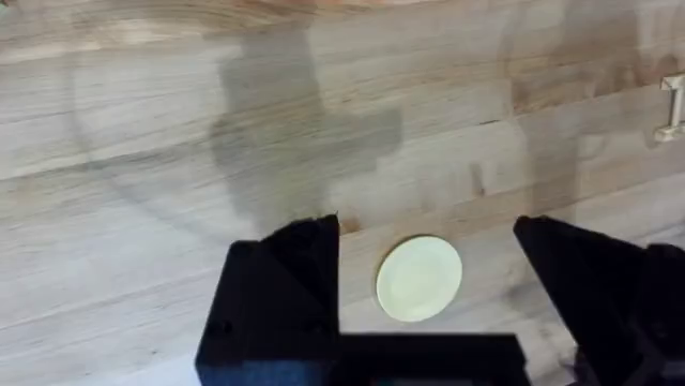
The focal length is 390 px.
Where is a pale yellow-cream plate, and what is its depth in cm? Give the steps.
Location: (422, 269)
Edges: (386, 311), (451, 246)
Span in the image = sqrt((451 - 386)^2 + (311 - 246)^2) = 92 px
Real span: about 11.4 cm
Depth = focal length * real span / span in the image = 390 * 11.4 / 92 = 48.3 cm
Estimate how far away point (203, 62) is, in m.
0.362
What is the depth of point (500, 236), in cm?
50.6
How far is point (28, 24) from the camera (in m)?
0.320
